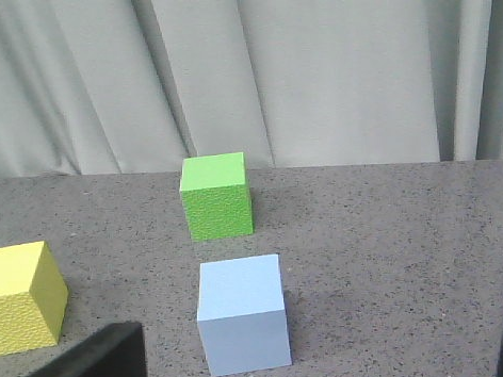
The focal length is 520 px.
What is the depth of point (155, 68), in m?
0.564
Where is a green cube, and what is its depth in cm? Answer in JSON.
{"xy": [215, 191], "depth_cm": 48.5}
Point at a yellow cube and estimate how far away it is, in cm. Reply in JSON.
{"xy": [21, 284], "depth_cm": 38.9}
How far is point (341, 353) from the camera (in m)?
0.398
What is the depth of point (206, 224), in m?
0.507
